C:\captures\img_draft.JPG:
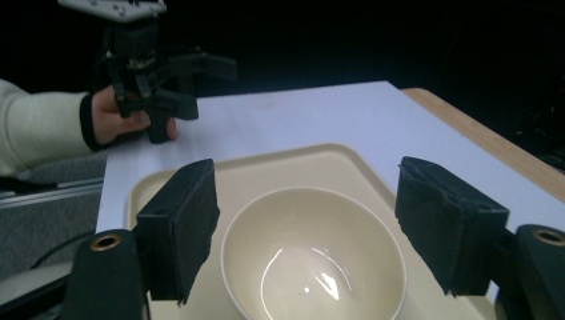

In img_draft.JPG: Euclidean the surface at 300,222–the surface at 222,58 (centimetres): 22.2
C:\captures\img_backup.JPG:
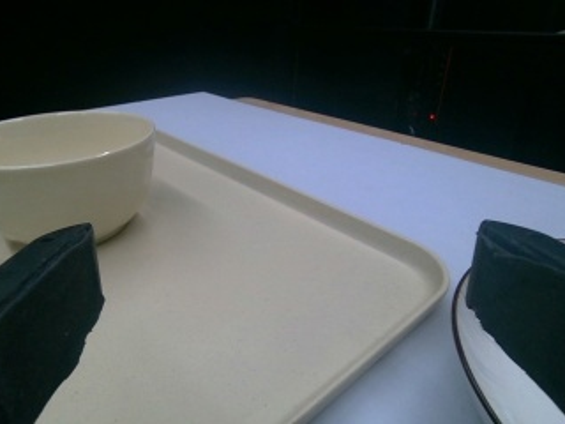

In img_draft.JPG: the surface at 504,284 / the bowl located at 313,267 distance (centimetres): 20.1
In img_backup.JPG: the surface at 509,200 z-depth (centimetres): 31.8
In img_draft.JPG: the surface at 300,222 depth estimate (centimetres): 25.2
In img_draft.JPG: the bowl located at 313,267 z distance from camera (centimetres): 25.2
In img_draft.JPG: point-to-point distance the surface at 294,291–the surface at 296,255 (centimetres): 3.4
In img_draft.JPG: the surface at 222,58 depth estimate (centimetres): 35.3
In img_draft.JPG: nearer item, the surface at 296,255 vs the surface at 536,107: surface at 296,255
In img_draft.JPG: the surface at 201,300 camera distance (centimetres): 22.5
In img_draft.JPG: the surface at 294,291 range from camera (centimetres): 23.4
